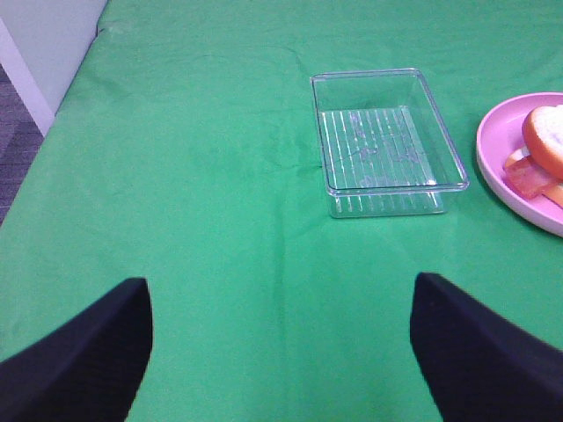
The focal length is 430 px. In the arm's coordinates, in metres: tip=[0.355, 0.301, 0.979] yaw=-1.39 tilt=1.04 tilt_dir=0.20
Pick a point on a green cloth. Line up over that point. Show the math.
Green cloth: at (174, 175)
Where the gripper would land: below the picture
Gap right in the picture ≈ -0.117 m
Gap up in the picture ≈ 0.270 m
Picture right, in the arm's axes = (cos(yaw), sin(yaw)) = (cos(-1.39), sin(-1.39)) = (0.180, -0.984)
Picture up, in the arm's axes = (-sin(yaw), cos(yaw)) = (0.984, 0.180)
Move = gap right × picture right + gap up × picture up = -0.117 × (0.180, -0.984) + 0.270 × (0.984, 0.180) = (0.245, 0.164) m
New position = tip + move = (0.355, 0.301) + (0.245, 0.164) = (0.600, 0.465) m
Length of the move = √(0.245² + 0.164²) = 0.295 m
Lined up already (within 0.02 m)? 0.295 ≥ 0.02, so no
